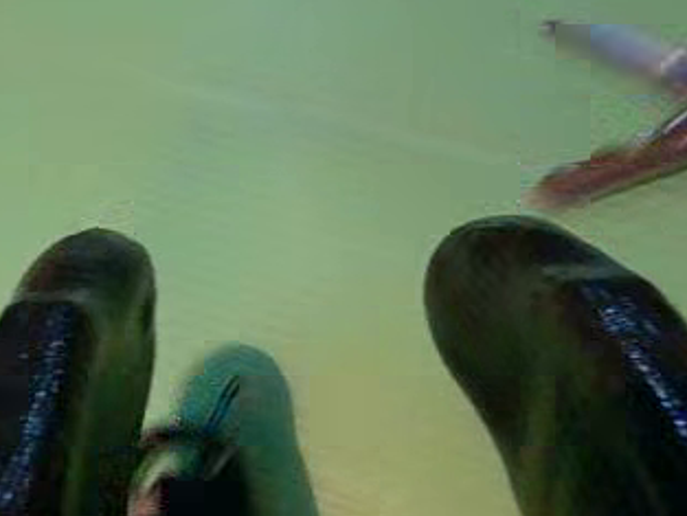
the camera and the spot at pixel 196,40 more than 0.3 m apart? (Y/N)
N
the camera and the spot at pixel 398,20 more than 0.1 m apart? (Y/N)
Y
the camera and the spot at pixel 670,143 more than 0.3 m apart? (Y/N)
N
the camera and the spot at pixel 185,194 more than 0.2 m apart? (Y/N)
N
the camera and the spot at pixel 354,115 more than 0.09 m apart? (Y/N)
Y
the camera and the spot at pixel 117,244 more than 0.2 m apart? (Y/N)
N
